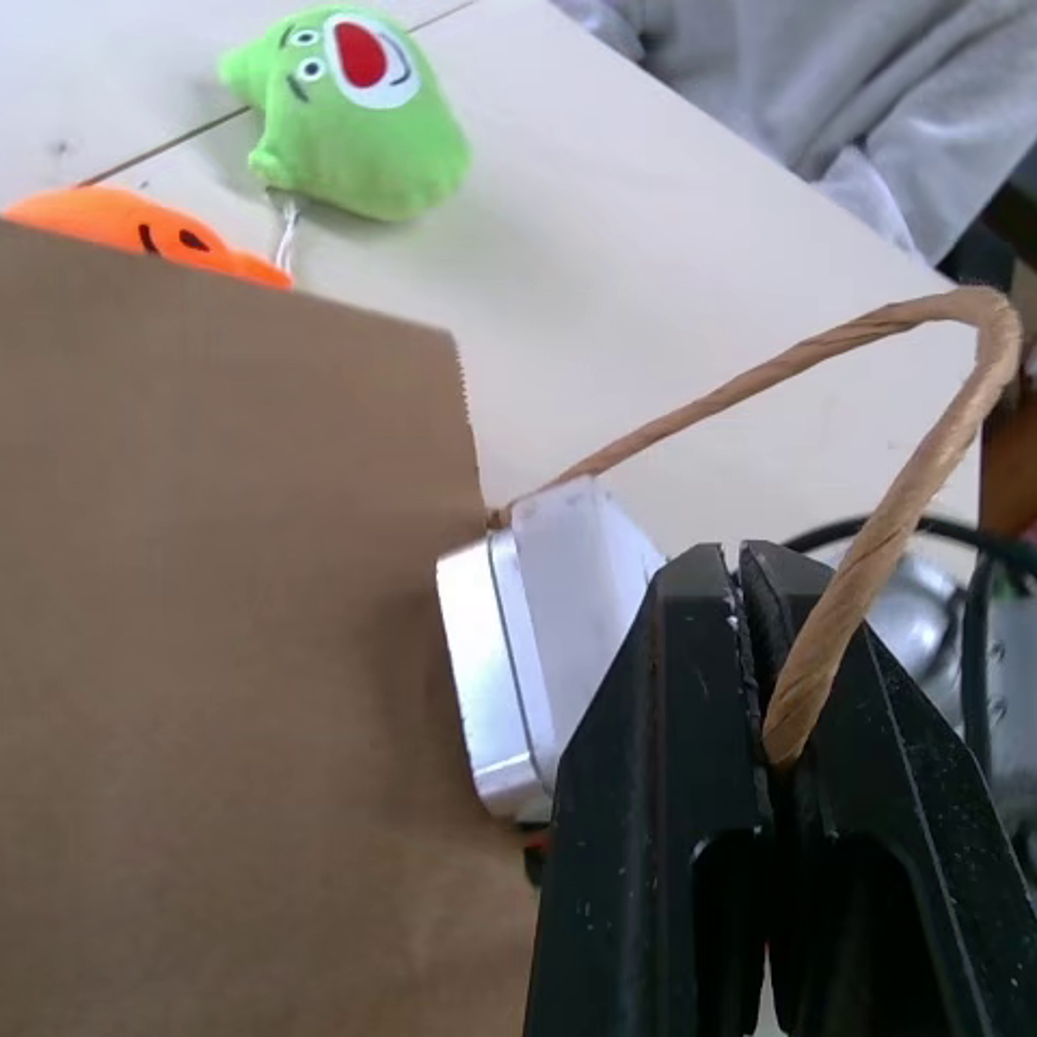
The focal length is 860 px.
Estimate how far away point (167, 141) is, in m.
0.333
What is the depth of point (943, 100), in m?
0.667
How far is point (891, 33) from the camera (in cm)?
66.4
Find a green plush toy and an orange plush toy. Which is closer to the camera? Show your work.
Green plush toy: at (366, 139), depth ≈ 32.9 cm
Orange plush toy: at (111, 217), depth ≈ 24.0 cm
Compare the depths: 24.0 < 32.9
Answer: orange plush toy
